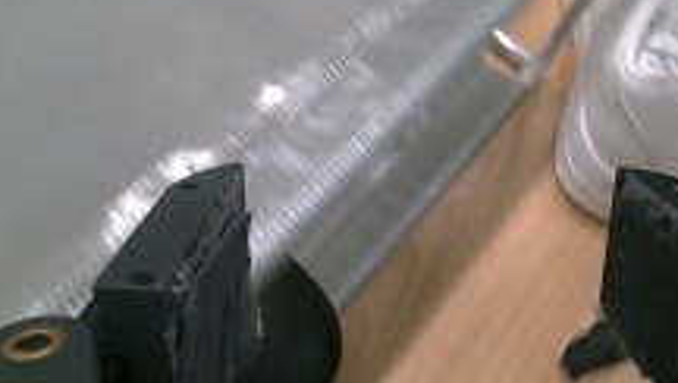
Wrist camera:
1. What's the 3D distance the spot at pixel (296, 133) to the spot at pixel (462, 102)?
10.8 inches
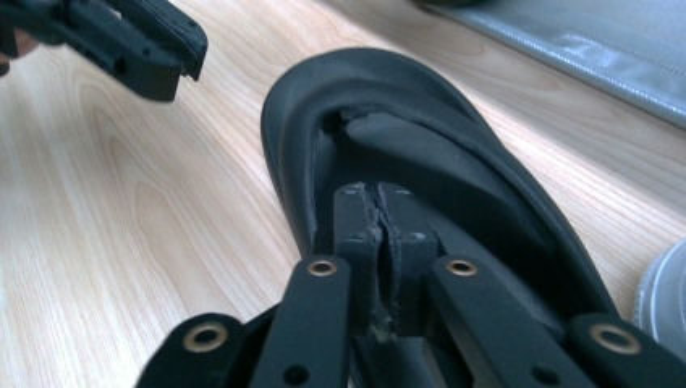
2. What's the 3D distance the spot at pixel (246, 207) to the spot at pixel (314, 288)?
6.0 inches
